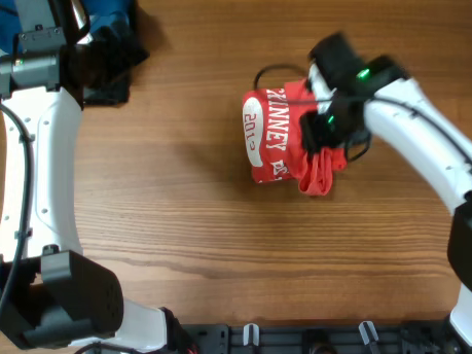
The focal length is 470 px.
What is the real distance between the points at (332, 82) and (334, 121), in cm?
6.6
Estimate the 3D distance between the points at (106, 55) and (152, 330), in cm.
38.7
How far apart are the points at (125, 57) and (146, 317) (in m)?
0.362
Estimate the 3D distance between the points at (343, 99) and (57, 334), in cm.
40.2
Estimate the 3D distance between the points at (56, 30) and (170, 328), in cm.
43.7
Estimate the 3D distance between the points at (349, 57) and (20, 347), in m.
0.507
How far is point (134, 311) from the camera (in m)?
0.594
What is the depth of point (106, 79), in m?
0.666
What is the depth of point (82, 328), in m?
0.448
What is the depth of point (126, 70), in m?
0.669
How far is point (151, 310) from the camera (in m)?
0.661
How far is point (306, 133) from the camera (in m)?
0.757
